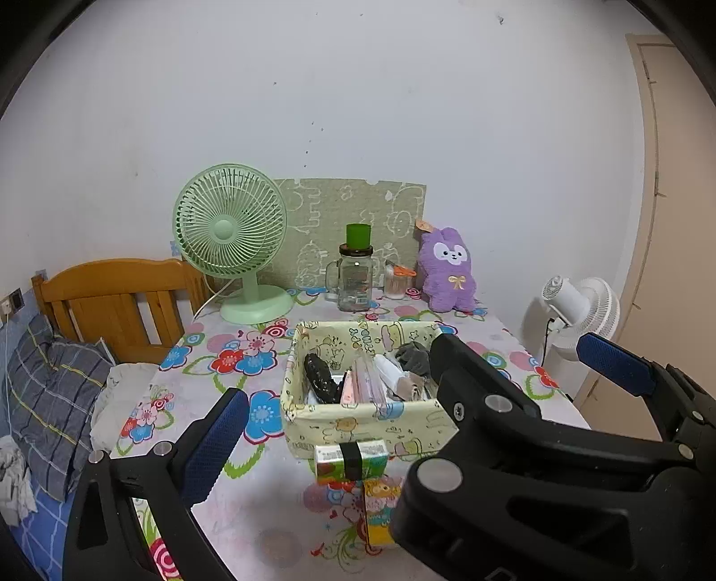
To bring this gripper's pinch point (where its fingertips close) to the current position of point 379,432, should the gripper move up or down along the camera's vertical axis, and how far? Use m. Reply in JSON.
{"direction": "down", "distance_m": 0.088}

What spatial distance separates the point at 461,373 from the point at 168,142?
807 mm

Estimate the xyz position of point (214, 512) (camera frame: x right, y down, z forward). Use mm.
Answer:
(-155, 212, 203)

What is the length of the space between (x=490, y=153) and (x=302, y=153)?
498 millimetres

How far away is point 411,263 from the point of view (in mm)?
733

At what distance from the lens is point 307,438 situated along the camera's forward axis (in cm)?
24.9

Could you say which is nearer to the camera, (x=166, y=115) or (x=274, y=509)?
(x=274, y=509)

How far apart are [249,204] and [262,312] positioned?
0.238 m

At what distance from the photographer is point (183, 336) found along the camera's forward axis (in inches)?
19.14

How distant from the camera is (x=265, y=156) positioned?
0.556 meters

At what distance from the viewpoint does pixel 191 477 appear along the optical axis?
0.062 m

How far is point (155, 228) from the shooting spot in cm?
57.8

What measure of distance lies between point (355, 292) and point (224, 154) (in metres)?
0.477

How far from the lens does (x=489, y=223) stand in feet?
2.298

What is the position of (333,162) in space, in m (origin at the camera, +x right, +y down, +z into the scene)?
(-0.065, -0.360, 0.587)

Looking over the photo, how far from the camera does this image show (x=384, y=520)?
200 millimetres

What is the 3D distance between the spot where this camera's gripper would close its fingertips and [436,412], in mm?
155

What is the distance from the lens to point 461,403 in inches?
2.82

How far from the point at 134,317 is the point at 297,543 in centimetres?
83.8

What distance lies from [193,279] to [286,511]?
61.3cm

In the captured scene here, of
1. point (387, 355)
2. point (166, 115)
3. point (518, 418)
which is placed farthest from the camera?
point (166, 115)

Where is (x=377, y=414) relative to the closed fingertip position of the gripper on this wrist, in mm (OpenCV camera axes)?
(16, 60, 114)

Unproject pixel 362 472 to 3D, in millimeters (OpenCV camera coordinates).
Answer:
(2, 164, 249)

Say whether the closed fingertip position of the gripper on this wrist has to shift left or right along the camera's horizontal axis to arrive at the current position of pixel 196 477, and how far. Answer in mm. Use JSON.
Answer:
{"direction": "left", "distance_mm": 52}

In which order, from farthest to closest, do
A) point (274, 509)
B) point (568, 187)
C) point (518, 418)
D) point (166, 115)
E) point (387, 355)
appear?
point (568, 187), point (166, 115), point (387, 355), point (274, 509), point (518, 418)

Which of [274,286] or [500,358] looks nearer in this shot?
[500,358]

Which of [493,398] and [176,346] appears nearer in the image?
[493,398]
